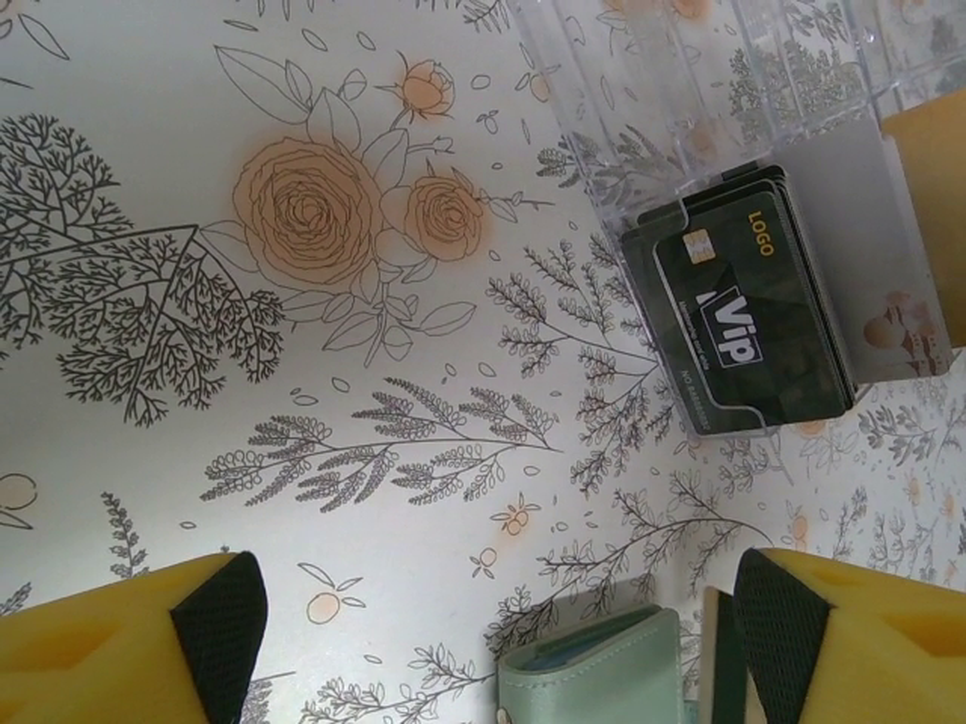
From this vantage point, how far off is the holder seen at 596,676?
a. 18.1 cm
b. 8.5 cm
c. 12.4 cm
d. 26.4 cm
a
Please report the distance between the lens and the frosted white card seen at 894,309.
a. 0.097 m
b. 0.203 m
b
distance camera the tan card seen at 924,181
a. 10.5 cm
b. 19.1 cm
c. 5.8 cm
b
